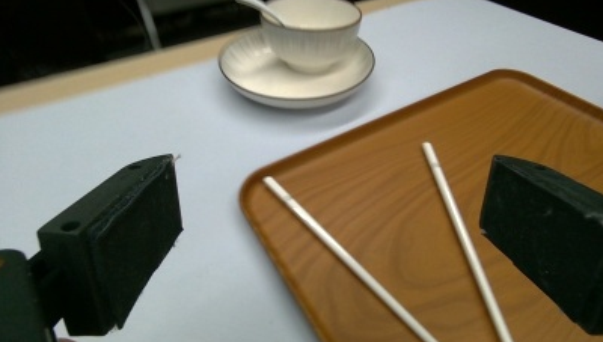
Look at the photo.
**How far is the point at (x=303, y=80) from me, looking through this camera (millimeters)?**
~389 millimetres

**Is it the case that the point at (x=579, y=142) lies farther from the camera than the point at (x=508, y=276)? Answer yes or no.**
yes

**Would you say the point at (x=471, y=326) lies more than 390 millimetres from where the camera is? Answer yes or no.**
no

**Please tell me the depth of the point at (x=525, y=85) as seen from the camera. (in millimeters)**
~391 millimetres

**Please report the distance between the lens and the point at (x=68, y=225). (in millimeters)**
~62 millimetres

**What's the z-distance of the point at (x=501, y=290) from the camera (millimeters)?**
~220 millimetres

**How far do you reckon the point at (x=525, y=85) is from the point at (x=68, y=225) (millimeters)?**
~472 millimetres

